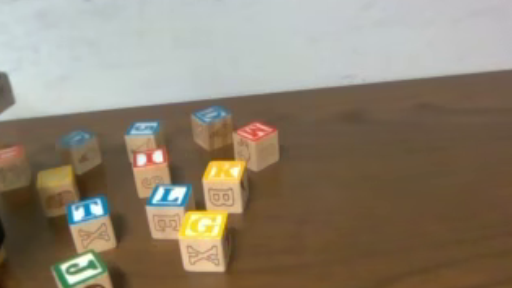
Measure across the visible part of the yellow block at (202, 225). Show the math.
Actual span: about 3.0 cm
Edge pixels: (182, 225), (226, 225)
Apparent span = 226 - 182 = 44 px
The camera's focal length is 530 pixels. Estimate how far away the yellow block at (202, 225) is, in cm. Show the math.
Distance = focal length * actual span / apparent span = 530 * 3.0 / 44 = 36.1 cm
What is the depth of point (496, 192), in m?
0.39
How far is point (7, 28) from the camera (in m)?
0.59
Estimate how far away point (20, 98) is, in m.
0.64
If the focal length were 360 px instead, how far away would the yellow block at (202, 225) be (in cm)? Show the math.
Distance = focal length * actual span / apparent span = 360 * 3.0 / 44 = 24.5 cm
